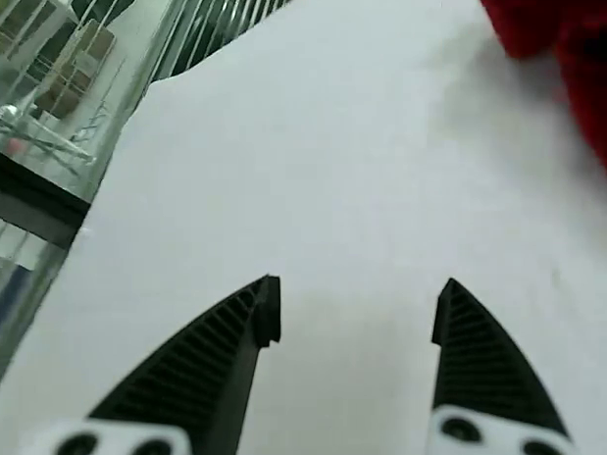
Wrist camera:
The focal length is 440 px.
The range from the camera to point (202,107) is 18.1 inches.
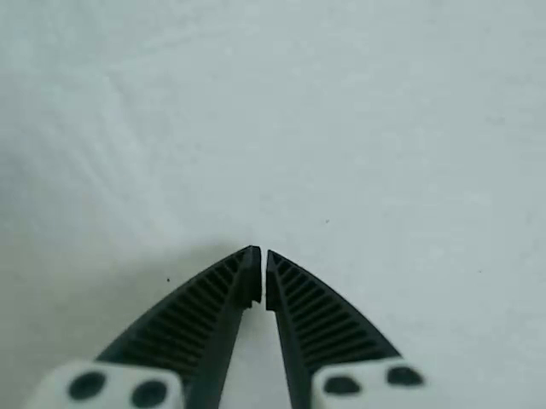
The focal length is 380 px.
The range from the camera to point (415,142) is 5.7 inches.
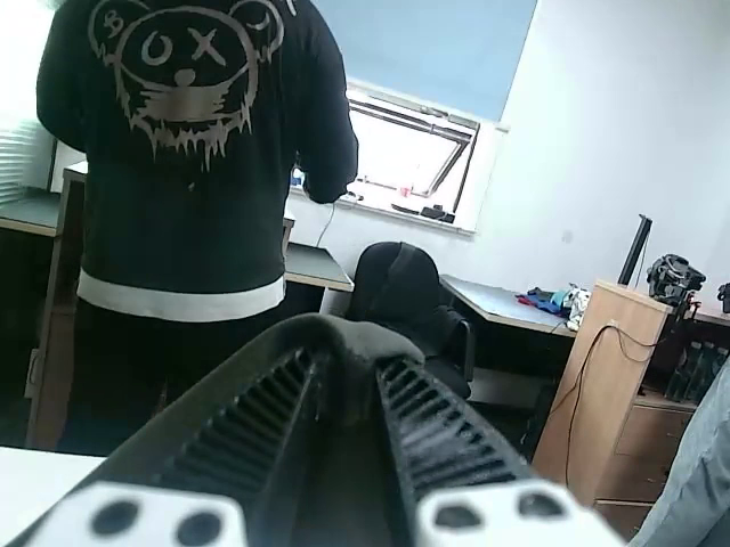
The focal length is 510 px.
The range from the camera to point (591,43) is 94.7 inches.
